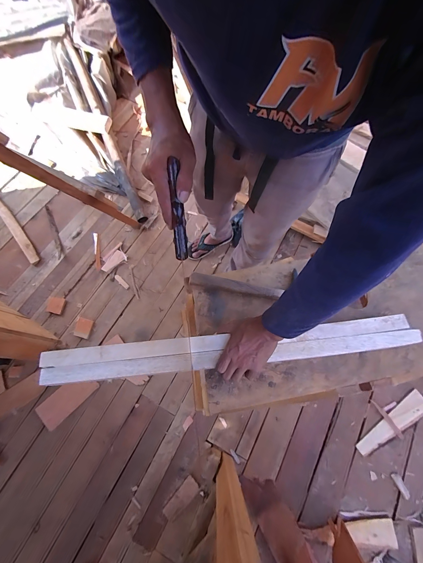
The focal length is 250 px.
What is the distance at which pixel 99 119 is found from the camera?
1.457 metres

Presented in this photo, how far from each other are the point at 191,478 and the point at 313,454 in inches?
19.26

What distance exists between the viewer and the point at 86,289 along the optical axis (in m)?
1.219

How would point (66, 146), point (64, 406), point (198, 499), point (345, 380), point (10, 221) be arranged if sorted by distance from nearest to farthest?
point (345, 380) → point (198, 499) → point (64, 406) → point (10, 221) → point (66, 146)

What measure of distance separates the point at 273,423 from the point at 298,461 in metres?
0.165

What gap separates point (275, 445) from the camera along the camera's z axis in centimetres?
100.7

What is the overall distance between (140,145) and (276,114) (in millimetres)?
1575

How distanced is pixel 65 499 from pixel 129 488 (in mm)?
235

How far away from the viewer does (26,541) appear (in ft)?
2.995

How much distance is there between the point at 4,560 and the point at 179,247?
4.487ft

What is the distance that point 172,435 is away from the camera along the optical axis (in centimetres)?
102.0

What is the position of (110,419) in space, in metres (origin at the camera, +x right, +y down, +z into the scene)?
(-0.411, 0.566, 1.028)

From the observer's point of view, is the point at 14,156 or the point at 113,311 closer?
the point at 14,156

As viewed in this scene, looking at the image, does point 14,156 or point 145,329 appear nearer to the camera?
point 14,156

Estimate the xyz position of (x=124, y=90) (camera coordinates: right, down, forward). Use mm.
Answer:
(-564, -1245, 1637)

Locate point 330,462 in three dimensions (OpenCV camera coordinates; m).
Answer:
(0.465, 0.713, 0.989)

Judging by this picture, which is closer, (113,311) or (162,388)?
(162,388)

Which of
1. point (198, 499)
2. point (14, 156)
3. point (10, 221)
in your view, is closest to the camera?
point (14, 156)

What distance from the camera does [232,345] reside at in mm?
460

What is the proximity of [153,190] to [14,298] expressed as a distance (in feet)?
2.892

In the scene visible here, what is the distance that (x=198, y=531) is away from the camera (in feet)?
2.919

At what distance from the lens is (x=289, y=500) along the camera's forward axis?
0.950 metres

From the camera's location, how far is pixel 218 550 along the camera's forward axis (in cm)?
55.7
